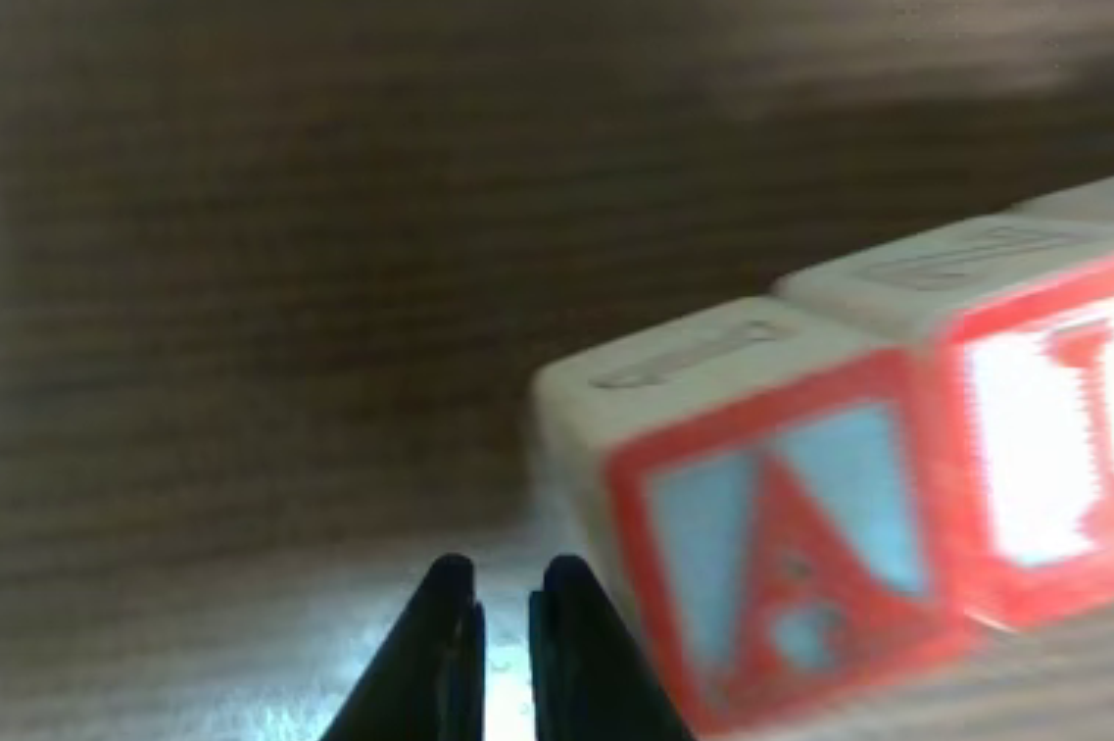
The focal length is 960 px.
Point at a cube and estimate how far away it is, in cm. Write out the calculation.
Position in the image: (733, 424)
Edges: (604, 564), (930, 447)
Apparent size = √((930 - 604)² + (564 - 447)²) = 346 px
Real size ≈ 3.1 cm
Distance from the camera = focal length · real size / apparent size = 960 · 3.1 / 346 = 8.6 cm
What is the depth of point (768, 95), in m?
0.109
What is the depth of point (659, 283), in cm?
10.9
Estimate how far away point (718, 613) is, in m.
0.083
